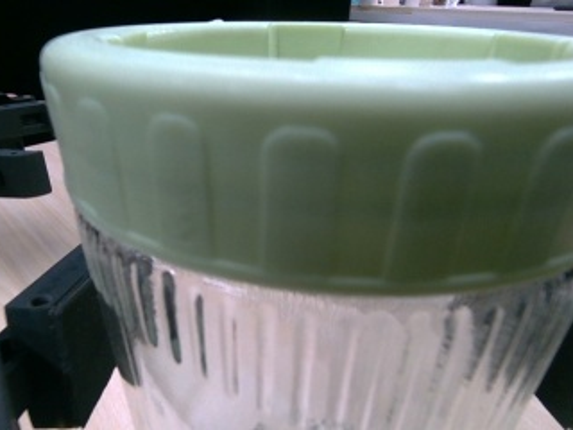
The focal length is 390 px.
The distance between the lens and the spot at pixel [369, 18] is 67.3 inches.
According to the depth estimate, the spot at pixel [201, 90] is 1.5 inches from the camera.
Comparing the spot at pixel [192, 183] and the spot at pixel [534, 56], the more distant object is the spot at pixel [534, 56].
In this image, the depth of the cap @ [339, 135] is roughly 1.5 inches.
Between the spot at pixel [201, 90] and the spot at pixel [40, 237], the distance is 12.7 inches.
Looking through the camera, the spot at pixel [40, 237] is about 11.8 inches away.
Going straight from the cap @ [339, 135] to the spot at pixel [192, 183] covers 0.7 inches.
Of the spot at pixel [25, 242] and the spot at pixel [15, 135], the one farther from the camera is the spot at pixel [25, 242].
